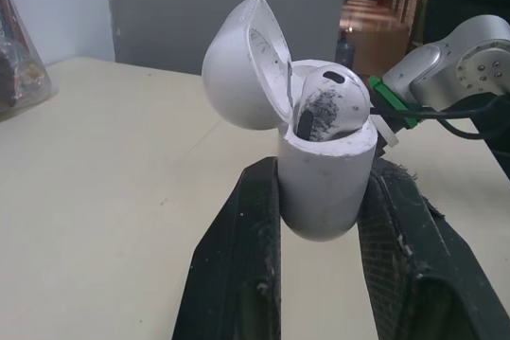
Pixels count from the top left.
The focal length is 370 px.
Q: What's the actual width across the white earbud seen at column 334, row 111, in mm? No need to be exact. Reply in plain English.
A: 14 millimetres, roughly.
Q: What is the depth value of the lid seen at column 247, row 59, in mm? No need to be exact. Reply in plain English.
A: Around 68 millimetres.
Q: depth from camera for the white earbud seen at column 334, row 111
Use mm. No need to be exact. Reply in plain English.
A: The camera is 72 millimetres from the white earbud seen at column 334, row 111.
